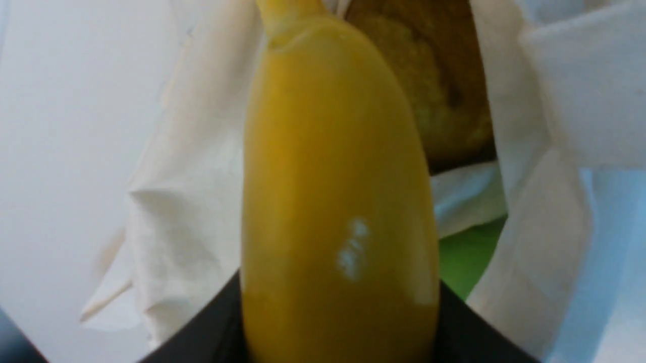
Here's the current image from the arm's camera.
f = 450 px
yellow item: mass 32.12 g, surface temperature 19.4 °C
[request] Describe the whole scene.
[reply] A shiny yellow item shaped like a banana is seen close up, with dark gripper parts at the bottom edge. Behind it are a brown rounded item, a bit of something green, and crumpled white material. The surface around them is pale.
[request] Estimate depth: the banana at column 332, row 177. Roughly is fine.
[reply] 3 inches
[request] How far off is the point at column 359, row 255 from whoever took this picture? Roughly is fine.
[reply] 3 inches
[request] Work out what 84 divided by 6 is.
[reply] 14
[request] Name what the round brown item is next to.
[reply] A yellow banana-shaped item
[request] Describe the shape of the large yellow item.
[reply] It is long and rounded, narrowing to a thin neck at the top.
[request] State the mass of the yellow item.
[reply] The yellow item has a mass of 32.12 g.
